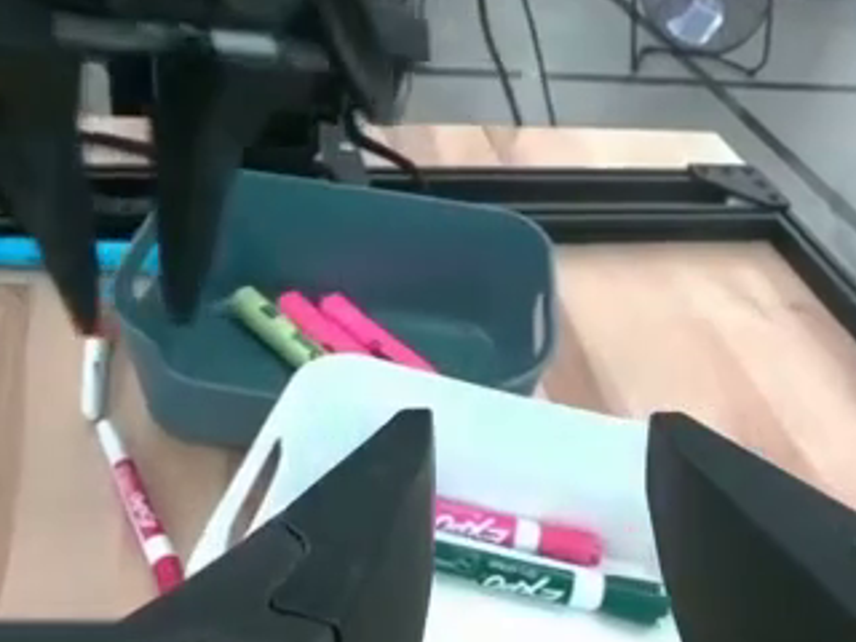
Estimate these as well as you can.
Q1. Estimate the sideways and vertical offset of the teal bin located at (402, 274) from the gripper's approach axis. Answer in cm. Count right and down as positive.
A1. -4.5, 10.8

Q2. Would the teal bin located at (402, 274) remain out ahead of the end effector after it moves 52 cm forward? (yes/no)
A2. no

